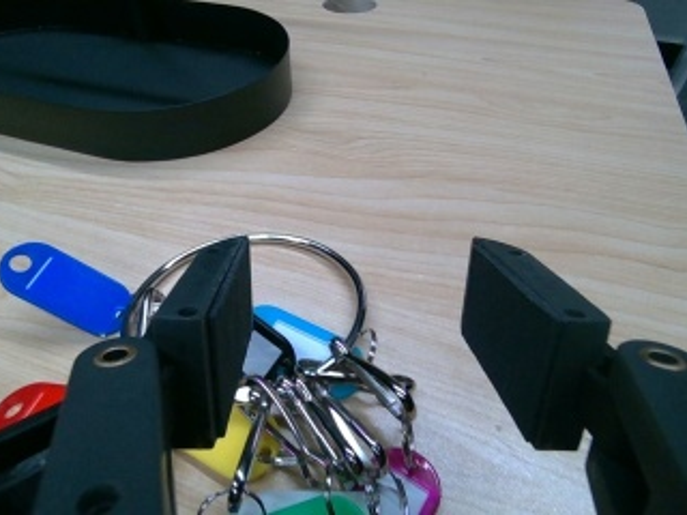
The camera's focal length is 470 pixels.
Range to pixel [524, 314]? ~82 millimetres
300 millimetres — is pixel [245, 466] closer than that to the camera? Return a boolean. True
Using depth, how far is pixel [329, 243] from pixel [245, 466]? ~106 millimetres
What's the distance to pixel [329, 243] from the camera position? ~202 millimetres
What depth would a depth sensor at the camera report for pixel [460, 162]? ~248 millimetres
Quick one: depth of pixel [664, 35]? ~1385 millimetres
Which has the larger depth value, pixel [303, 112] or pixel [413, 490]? Pixel [303, 112]
